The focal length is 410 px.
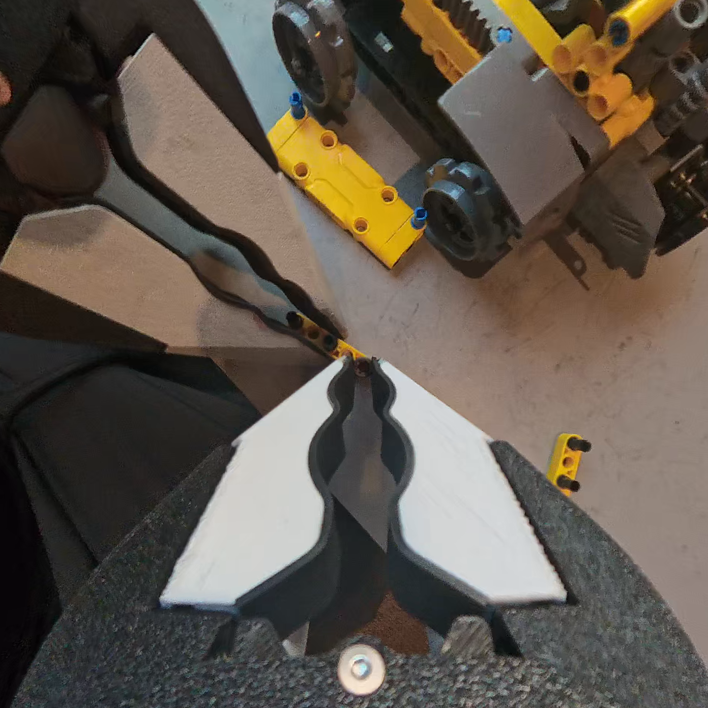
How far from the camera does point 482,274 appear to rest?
0.583 feet

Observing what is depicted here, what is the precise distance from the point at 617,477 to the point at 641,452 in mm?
15

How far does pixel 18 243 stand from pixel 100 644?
90 millimetres

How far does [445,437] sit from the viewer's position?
0.096 metres

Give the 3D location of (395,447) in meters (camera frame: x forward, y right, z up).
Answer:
(0.103, 0.011, -0.025)

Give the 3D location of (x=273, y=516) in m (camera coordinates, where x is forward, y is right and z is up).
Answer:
(0.074, -0.015, -0.032)

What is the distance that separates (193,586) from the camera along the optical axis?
61mm

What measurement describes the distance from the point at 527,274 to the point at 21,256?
16.9 cm

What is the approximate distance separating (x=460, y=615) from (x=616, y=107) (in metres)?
0.137

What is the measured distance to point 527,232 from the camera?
0.128 m

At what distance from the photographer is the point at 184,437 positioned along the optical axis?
0.278m

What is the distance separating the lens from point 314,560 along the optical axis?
0.214 feet

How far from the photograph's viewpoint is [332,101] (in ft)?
0.569

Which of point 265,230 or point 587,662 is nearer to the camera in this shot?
point 587,662

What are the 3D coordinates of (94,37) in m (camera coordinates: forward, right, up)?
(0.100, -0.056, 0.066)

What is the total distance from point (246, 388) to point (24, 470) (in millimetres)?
184

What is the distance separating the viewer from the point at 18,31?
0.091 meters

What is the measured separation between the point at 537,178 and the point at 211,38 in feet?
0.298

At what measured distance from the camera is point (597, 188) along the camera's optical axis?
5.59 inches
